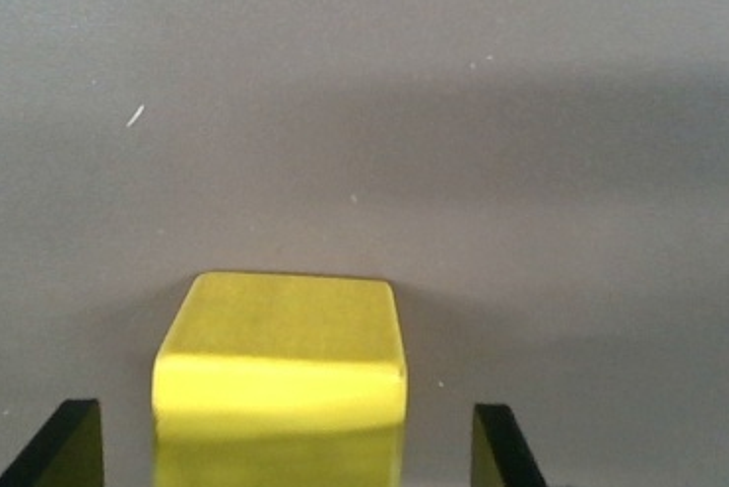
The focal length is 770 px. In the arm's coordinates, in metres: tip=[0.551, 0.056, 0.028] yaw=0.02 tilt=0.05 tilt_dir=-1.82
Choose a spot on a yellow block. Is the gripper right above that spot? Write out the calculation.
Yellow block: at (280, 369)
Going straight down, the gripper lands at: (293, 434)
Error right in the image ≈ -0.002 m
Error up in the image ≈ 0.020 m
Image right, in the arm's axes = (cos(yaw), sin(yaw)) = (cos(0.02), sin(0.02)) = (1.000, 0.020)
Image up, in the arm's axes = (-sin(yaw), cos(yaw)) = (-0.020, 1.000)
Move = error right * image right + error up * image up = -0.002 * (1.000, 0.020) + 0.020 * (-0.020, 1.000) = (-0.002, 0.020) m
Goal = tip + move = (0.551, 0.056) + (-0.002, 0.020) = (0.549, 0.076) m
Length of the move = sqrt((-0.002)^2 + 0.020^2) = 0.02010 m
Lined up (within 0.02 m)? 0.02010 >= 0.02, so no
